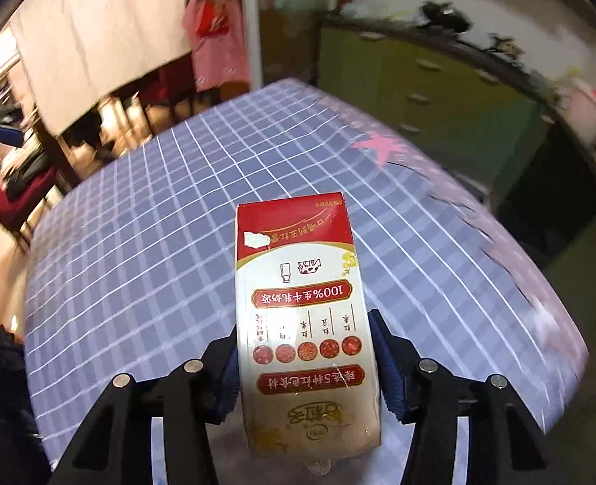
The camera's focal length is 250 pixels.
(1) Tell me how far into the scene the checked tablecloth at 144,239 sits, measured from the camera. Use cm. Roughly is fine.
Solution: 22 cm
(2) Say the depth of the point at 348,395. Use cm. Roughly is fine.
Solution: 7 cm
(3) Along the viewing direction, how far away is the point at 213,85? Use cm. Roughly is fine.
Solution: 99 cm
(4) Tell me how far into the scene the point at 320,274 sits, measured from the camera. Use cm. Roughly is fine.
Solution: 10 cm
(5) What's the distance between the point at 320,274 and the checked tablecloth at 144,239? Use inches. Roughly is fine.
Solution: 8 in
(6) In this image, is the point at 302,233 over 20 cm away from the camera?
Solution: no
